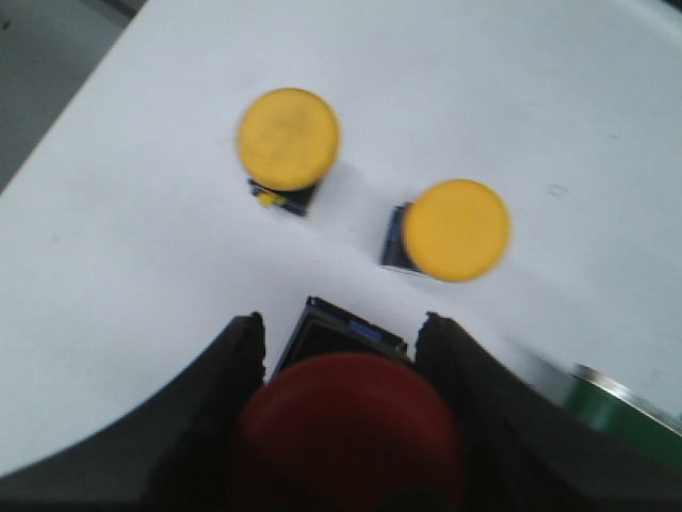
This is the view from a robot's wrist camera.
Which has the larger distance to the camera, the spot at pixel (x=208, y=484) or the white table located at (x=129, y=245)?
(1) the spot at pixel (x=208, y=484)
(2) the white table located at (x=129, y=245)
2
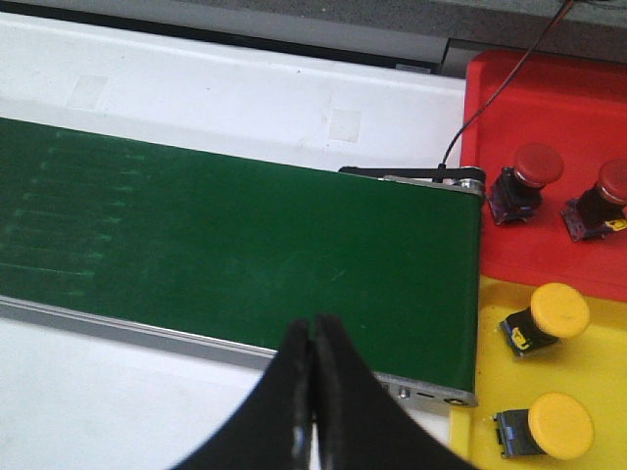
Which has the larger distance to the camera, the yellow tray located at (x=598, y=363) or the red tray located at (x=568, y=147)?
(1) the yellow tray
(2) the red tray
2
